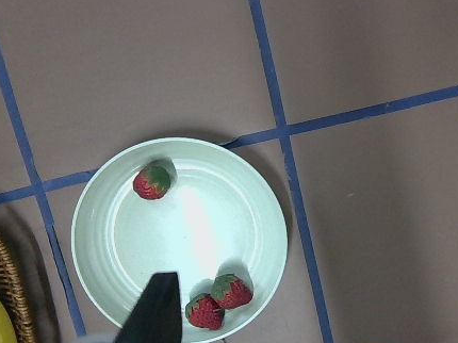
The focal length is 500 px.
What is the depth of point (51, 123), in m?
0.460
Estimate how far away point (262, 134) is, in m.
0.465
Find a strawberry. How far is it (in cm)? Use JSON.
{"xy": [231, 292], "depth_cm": 45.7}
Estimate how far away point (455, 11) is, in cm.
44.8
